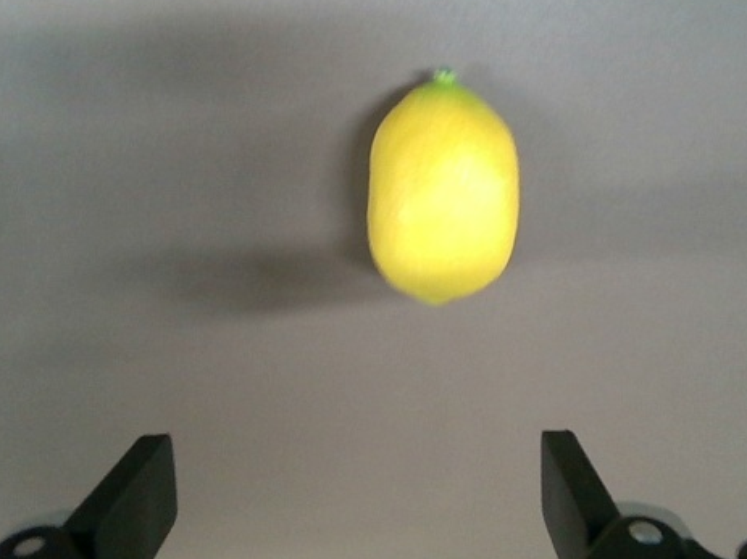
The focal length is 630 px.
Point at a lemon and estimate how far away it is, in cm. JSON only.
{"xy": [444, 189], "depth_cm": 22.4}
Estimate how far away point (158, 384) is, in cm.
30.6
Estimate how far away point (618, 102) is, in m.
0.272
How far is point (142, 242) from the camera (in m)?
0.281
